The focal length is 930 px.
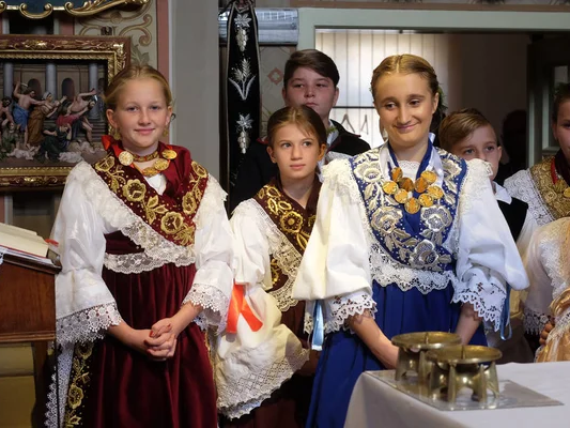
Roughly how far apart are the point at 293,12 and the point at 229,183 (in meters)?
1.37

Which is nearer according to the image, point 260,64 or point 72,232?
point 72,232

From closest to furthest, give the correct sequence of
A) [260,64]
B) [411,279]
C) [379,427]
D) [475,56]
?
[379,427] → [411,279] → [260,64] → [475,56]

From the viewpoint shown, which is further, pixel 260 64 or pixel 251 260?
pixel 260 64

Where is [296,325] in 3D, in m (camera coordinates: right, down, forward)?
(0.04, 0.40, 3.36)

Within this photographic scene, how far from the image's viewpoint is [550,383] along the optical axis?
188cm

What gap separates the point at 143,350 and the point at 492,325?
1118 mm

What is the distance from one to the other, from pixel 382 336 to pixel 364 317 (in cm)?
8

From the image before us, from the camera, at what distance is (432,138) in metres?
2.99

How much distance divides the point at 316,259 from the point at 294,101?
1234 mm

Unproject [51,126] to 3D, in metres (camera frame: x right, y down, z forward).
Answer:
(-1.10, -0.41, 4.37)

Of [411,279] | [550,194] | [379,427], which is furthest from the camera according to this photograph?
[550,194]

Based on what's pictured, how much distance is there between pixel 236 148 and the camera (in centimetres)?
481

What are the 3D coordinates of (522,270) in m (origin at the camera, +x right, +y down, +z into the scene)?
(0.74, 0.18, 2.91)

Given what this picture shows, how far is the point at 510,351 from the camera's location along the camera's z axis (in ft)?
11.7

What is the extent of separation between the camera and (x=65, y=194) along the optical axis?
3134mm

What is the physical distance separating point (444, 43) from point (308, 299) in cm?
699

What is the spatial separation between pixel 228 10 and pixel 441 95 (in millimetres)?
1989

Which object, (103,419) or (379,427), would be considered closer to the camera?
(379,427)

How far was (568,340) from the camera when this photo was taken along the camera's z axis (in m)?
2.90

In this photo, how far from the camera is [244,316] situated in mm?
3271

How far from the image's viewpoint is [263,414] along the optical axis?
10.8ft

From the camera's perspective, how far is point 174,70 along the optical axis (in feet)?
14.3
